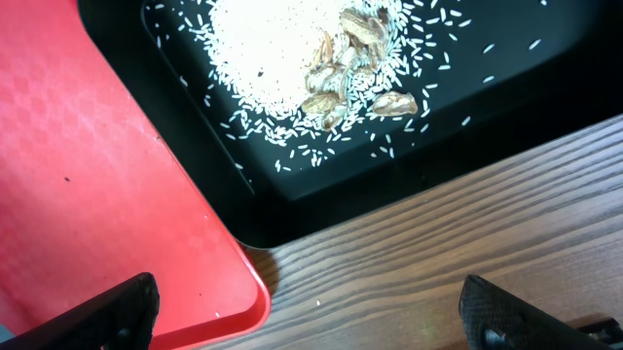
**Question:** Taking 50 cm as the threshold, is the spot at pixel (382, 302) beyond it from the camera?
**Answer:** no

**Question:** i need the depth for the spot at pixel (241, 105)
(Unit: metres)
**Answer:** about 0.215 m

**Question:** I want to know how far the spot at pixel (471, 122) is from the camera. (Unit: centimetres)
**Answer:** about 20.1 cm

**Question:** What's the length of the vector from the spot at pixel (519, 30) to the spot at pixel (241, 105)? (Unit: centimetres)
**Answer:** about 17.2 cm

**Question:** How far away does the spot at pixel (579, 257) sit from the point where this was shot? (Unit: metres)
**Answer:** about 0.235 m

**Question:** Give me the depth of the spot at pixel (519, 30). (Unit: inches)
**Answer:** about 7.0 in

